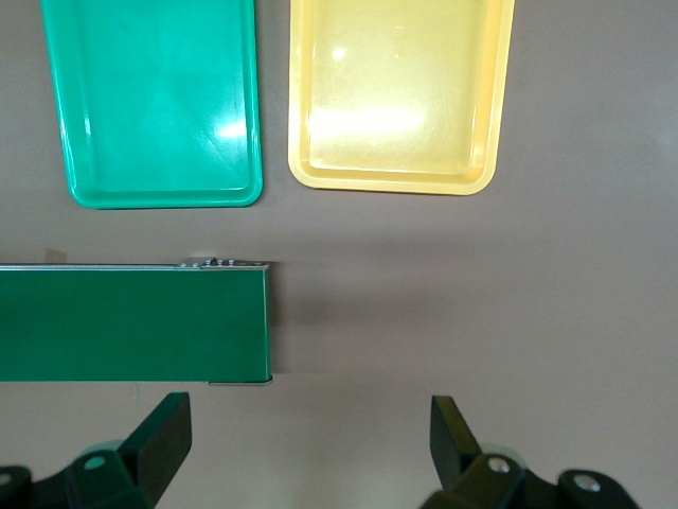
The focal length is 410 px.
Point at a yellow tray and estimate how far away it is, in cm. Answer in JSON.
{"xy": [396, 80], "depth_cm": 52.5}
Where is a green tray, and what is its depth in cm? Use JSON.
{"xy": [154, 76], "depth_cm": 52.4}
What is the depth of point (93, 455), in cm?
10.8
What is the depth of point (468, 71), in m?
0.523
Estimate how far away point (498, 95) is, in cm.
50.7
